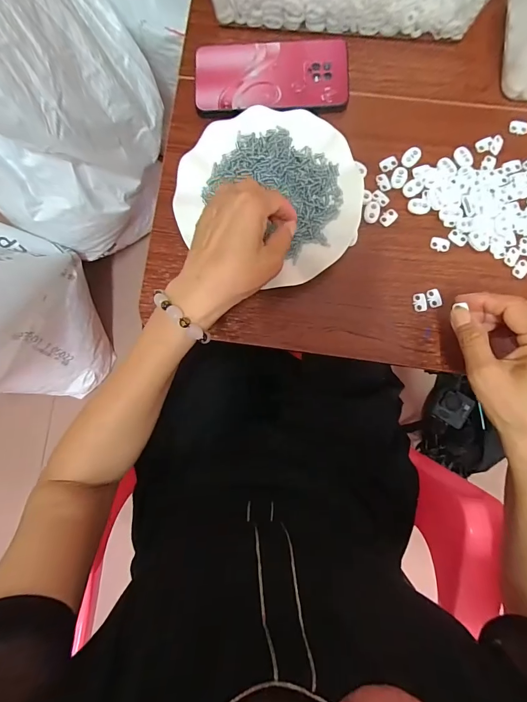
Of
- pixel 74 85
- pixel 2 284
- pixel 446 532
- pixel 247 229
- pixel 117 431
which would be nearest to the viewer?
pixel 247 229

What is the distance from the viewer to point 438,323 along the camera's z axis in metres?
0.360

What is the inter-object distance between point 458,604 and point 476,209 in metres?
0.410

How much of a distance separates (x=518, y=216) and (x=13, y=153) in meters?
0.759

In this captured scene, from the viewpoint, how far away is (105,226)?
0.704 metres

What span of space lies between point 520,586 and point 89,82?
2.724ft

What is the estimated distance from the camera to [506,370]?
28.0cm

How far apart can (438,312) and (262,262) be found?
19.5cm

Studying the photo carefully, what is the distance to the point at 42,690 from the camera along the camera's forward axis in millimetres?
252

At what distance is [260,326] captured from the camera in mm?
371

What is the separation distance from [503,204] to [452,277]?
9.0 centimetres

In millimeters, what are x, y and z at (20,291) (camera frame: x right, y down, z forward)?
(-437, -107, 636)

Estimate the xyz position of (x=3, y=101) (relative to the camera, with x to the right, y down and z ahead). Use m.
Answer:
(-0.347, -0.333, 0.471)

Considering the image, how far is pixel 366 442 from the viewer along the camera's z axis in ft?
1.436

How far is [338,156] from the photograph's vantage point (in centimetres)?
36.1

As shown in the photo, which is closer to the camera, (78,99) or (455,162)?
(455,162)

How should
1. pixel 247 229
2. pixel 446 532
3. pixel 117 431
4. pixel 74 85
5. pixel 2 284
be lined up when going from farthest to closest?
pixel 2 284 > pixel 74 85 > pixel 446 532 > pixel 117 431 > pixel 247 229

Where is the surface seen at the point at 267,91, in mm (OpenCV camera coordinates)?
(4, -279, 380)

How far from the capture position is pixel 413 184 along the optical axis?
37.0cm

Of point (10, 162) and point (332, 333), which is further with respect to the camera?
point (10, 162)

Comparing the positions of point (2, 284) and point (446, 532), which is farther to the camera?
point (2, 284)

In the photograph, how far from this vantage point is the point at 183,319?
27.1 centimetres

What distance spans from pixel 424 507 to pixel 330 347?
0.262 meters
